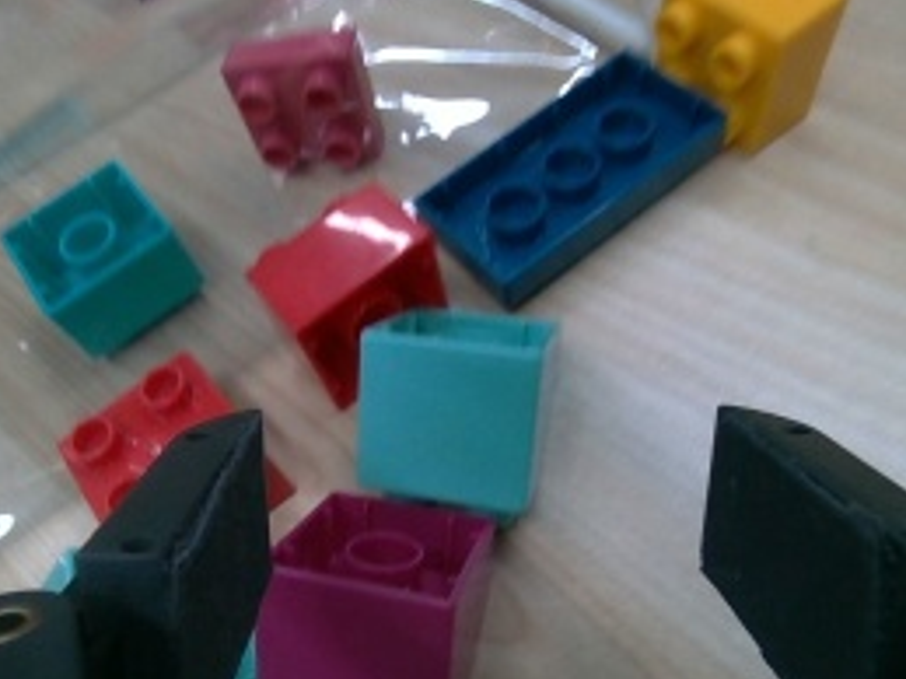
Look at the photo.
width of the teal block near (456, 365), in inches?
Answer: It measures about 1.2 in.
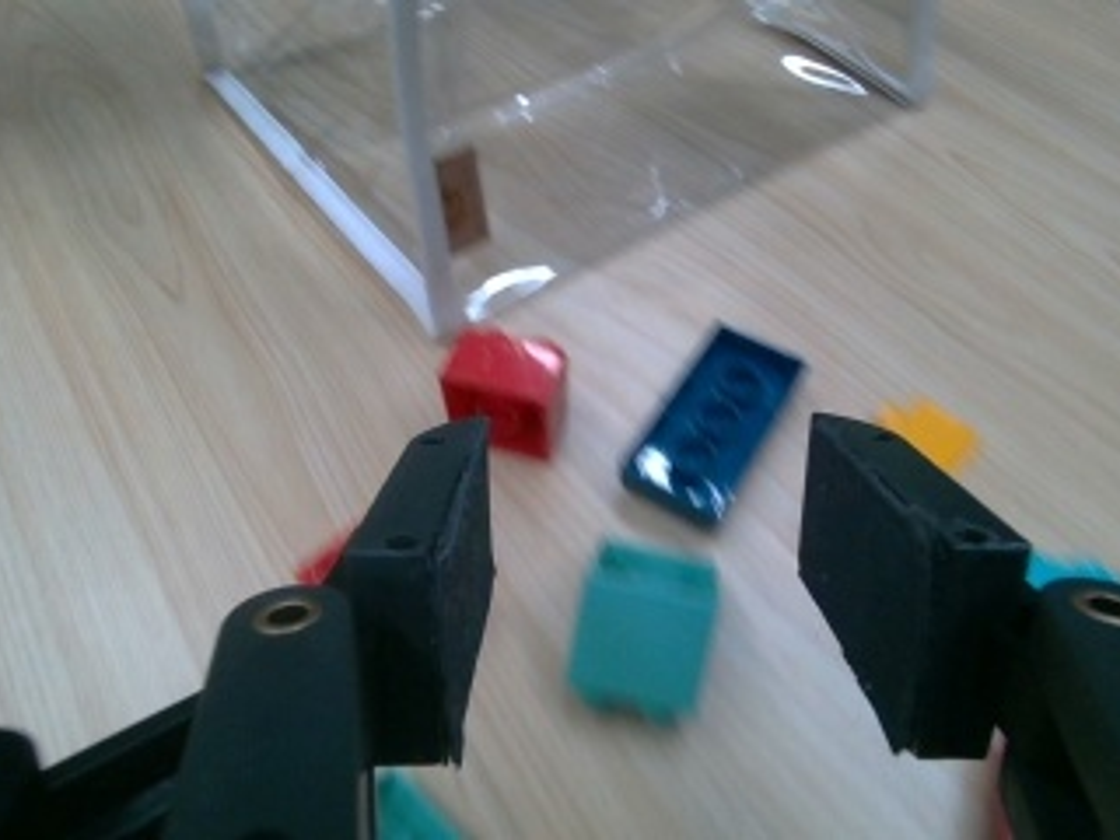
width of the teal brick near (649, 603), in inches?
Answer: It measures about 1.2 in.
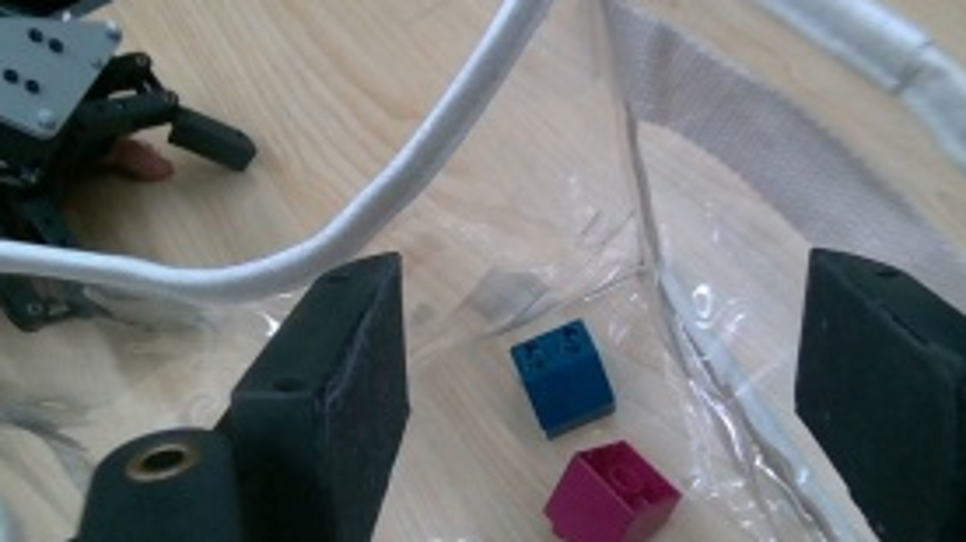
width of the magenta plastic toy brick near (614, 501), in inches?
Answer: It measures about 1.5 in.
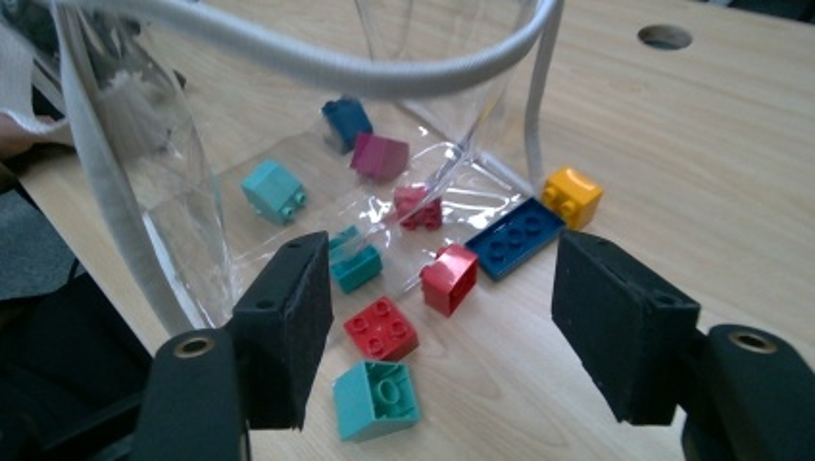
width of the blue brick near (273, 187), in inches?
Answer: It measures about 1.7 in.
